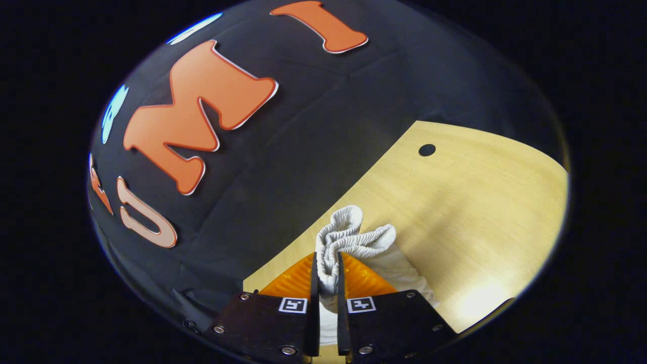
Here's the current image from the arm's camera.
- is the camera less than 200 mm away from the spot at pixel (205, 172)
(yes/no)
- no
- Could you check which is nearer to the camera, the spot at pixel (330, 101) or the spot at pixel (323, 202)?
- the spot at pixel (330, 101)
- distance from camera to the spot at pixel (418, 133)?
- 399 mm
